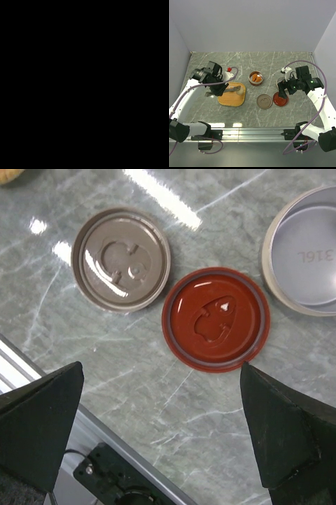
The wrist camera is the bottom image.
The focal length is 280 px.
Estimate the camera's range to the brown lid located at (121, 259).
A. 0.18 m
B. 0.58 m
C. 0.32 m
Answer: C
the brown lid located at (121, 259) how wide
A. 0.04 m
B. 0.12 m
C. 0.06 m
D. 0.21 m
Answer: B
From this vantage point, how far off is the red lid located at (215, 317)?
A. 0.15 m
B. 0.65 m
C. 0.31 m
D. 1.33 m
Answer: C
